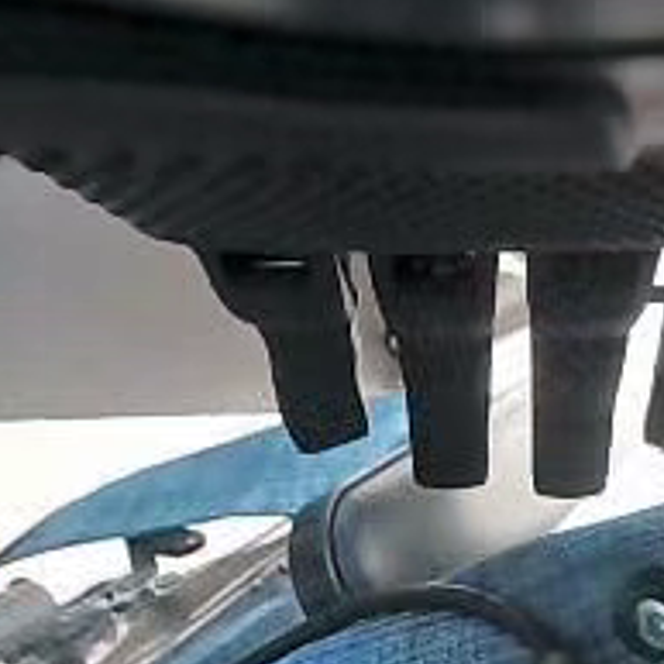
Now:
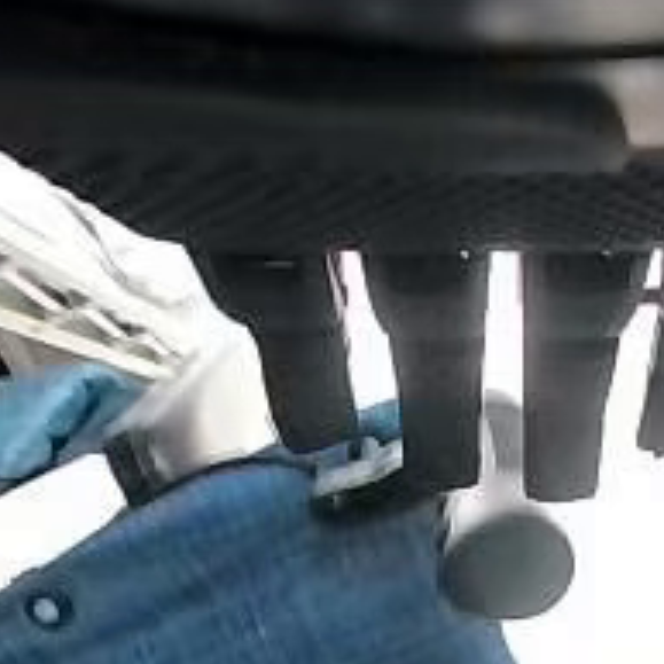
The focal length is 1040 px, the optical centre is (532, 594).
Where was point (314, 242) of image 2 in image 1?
on the gripper
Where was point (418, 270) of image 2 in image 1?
on the gripper
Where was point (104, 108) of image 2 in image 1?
on the gripper
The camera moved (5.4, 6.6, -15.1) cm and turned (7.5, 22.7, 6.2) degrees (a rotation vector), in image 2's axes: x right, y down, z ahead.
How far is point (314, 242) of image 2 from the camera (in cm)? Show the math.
In image 1: it moves with the camera, so can't triangulate
Estimated depth ≈ 7.6 cm
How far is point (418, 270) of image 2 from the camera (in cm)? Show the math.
In image 1: it moves with the camera, so can't triangulate
Estimated depth ≈ 11.5 cm
